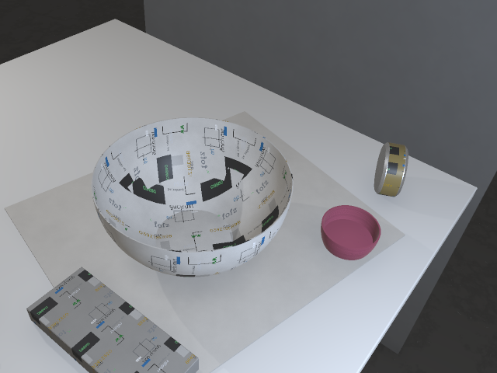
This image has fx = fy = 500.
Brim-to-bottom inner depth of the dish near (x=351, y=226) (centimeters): 2.4 cm
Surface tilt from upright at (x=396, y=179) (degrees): 20 deg
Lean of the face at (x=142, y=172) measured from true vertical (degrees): 29 deg
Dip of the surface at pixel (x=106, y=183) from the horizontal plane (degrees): 73 deg
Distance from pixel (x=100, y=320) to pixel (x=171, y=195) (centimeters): 23.0 cm
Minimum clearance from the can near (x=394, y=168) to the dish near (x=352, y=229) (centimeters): 6.0 cm
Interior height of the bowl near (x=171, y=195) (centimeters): 12.0 cm
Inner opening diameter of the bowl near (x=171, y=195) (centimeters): 25.3 cm
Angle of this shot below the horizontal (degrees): 43 deg
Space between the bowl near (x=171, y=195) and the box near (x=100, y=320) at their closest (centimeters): 4.7 cm
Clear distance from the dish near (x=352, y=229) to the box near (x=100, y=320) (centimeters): 24.9 cm
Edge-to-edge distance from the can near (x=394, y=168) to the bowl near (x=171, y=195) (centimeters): 17.8 cm
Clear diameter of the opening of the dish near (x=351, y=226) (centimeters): 8.1 cm
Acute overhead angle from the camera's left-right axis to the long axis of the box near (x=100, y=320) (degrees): 37 deg
